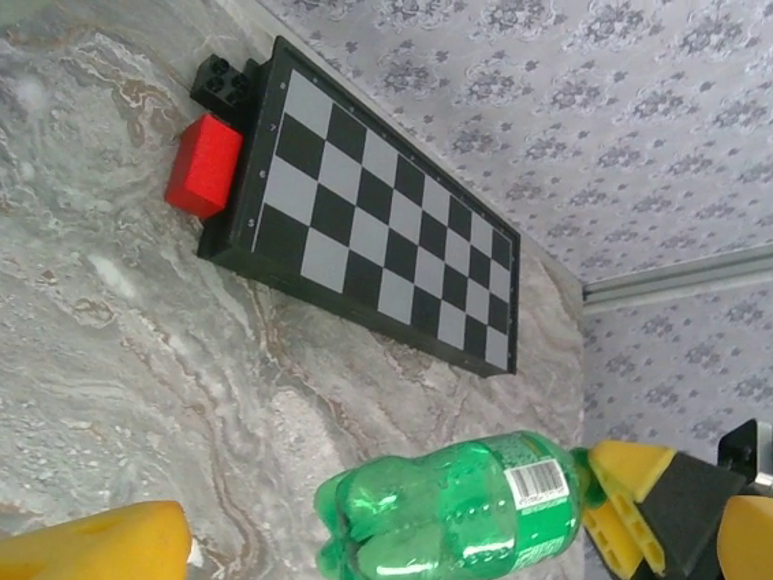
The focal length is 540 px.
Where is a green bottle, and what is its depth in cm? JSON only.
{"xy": [469, 512], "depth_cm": 21.2}
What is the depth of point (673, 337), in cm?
85.6
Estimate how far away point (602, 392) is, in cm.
90.1
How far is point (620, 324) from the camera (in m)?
0.921
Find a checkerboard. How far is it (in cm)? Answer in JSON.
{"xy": [357, 225], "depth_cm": 44.1}
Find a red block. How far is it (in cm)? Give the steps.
Pixel: (198, 187)
Endpoints: (191, 213), (218, 120)
Span in the image = √((218 - 191)² + (213 - 120)²) = 97 px
Actual span ≈ 6.7 cm
Distance = focal length · actual span / span in the image = 540 · 6.7 / 97 = 37.3 cm
